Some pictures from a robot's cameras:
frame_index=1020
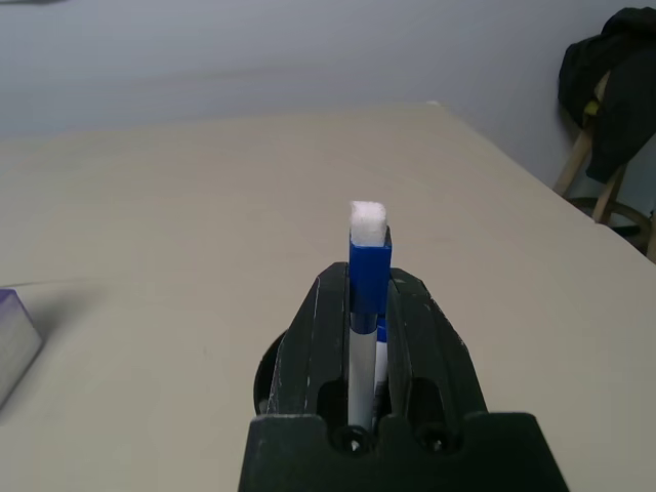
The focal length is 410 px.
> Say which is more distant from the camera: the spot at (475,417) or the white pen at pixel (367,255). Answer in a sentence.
Between the spot at (475,417) and the white pen at pixel (367,255), the one lying at greater depth is the white pen at pixel (367,255).
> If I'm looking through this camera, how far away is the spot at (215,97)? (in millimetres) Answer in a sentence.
Measured from the camera, the spot at (215,97) is 1375 mm away.
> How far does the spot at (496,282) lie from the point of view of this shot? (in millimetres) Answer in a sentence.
Looking through the camera, the spot at (496,282) is about 401 mm away.
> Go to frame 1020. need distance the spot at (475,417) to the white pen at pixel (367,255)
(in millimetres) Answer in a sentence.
The straight-line distance between the spot at (475,417) and the white pen at pixel (367,255) is 63 mm.
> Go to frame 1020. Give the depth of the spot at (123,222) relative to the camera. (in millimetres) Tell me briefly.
The depth of the spot at (123,222) is 559 mm.
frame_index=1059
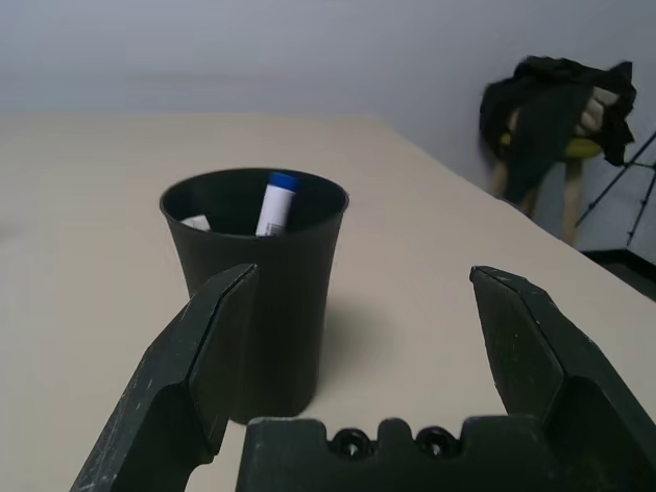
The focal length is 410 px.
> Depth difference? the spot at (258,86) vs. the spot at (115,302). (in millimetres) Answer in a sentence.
Along the optical axis, the spot at (258,86) is offset behind the spot at (115,302) by 1117 mm.
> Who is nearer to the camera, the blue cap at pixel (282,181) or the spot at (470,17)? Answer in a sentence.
From the camera's viewpoint, the closer of the blue cap at pixel (282,181) and the spot at (470,17) is the blue cap at pixel (282,181).
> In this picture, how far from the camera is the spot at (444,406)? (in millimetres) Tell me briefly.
The spot at (444,406) sits 237 mm from the camera.
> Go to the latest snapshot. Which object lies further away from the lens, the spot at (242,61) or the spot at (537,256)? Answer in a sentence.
Seen from the camera, of the spot at (242,61) and the spot at (537,256) the further one is the spot at (242,61).
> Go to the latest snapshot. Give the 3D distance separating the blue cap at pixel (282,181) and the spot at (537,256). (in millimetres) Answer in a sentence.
The vector from the blue cap at pixel (282,181) to the spot at (537,256) has a length of 305 mm.
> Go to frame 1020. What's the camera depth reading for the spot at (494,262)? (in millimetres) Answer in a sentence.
The distance between the lens and the spot at (494,262) is 431 mm.
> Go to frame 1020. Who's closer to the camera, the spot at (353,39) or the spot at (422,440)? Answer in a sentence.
Between the spot at (353,39) and the spot at (422,440), the one more in the foreground is the spot at (422,440).
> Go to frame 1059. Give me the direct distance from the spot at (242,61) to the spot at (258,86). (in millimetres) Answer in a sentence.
The distance from the spot at (242,61) to the spot at (258,86) is 96 mm.
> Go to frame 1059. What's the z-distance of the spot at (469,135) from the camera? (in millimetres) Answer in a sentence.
The spot at (469,135) appears at a camera distance of 1704 mm.
